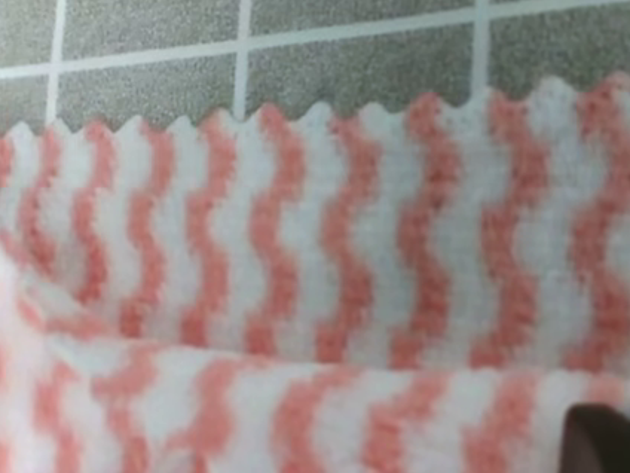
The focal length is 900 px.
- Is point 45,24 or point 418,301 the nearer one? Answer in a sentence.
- Point 418,301 is the nearer one.
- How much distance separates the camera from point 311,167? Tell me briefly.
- Somewhere near 17.4 cm.
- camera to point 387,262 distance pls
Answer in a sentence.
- I'd say 16.4 cm.
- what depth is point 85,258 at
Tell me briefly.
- 19.1 cm, roughly.
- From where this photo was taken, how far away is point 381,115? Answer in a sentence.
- Its depth is about 17.1 cm.
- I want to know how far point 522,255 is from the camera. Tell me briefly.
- Estimated at 15.4 cm.
